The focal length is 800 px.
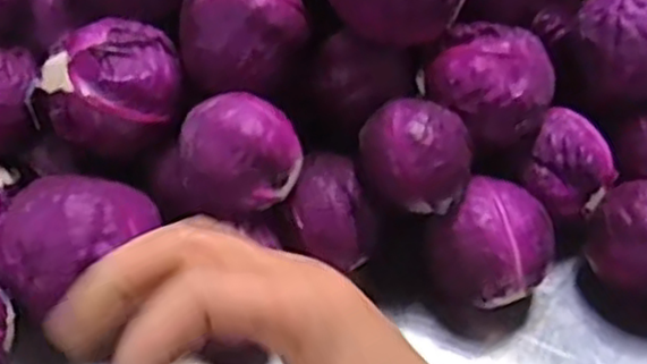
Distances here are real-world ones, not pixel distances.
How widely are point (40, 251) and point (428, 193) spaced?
30.3 centimetres

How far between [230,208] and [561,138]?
30.9cm

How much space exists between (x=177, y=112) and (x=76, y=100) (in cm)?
7.9

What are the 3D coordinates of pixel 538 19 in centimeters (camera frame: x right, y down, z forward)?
(20.8, -15.7, 76.4)

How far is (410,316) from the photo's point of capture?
2.330ft

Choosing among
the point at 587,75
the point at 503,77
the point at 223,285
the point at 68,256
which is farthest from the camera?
the point at 587,75

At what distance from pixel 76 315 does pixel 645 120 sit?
0.634m

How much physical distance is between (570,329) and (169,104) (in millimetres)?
394

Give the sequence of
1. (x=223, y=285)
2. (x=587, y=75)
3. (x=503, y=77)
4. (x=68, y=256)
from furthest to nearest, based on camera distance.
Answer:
(x=587, y=75)
(x=503, y=77)
(x=68, y=256)
(x=223, y=285)

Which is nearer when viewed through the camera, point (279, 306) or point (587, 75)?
point (279, 306)

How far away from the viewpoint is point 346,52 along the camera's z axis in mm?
704

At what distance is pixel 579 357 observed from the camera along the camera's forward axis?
687mm

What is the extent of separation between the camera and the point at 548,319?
714 mm

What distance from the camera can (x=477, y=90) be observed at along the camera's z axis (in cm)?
67.1

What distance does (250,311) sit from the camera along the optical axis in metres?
0.224

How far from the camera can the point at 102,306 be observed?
0.762ft

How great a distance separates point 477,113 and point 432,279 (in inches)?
6.02

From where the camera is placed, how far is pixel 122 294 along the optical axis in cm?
23.4

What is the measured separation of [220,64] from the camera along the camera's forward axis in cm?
64.1

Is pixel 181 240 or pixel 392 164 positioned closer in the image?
pixel 181 240

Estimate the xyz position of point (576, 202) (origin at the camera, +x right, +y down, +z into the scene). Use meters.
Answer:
(0.228, 0.018, 0.720)

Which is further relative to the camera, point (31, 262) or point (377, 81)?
point (377, 81)

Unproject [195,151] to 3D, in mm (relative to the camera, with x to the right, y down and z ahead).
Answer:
(-97, -23, 612)
